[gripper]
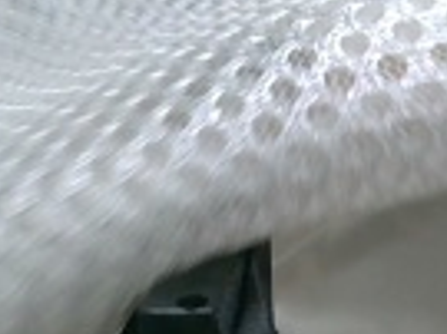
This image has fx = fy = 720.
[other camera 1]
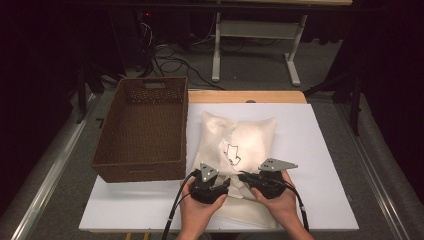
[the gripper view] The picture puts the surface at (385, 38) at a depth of 3.0 in.
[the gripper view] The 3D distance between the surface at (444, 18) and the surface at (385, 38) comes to 0.3 in.
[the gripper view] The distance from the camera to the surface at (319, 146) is 3.1 in.
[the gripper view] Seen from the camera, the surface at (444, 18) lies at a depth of 3.0 in.
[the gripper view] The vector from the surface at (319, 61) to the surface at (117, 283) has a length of 1.4 in.
